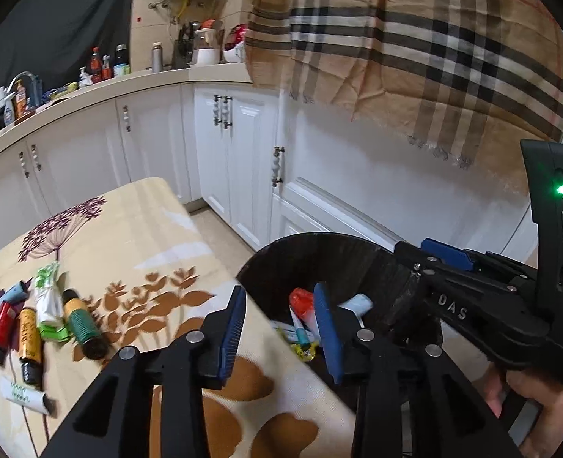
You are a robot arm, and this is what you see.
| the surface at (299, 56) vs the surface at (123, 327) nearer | surface at (123, 327) |
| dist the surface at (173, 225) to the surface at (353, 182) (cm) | 37.1 |
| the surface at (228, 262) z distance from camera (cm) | 100.4 |
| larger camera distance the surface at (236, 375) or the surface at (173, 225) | surface at (173, 225) |
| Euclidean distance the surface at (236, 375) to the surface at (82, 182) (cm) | 105.0 |
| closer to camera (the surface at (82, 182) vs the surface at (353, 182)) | surface at (353, 182) |
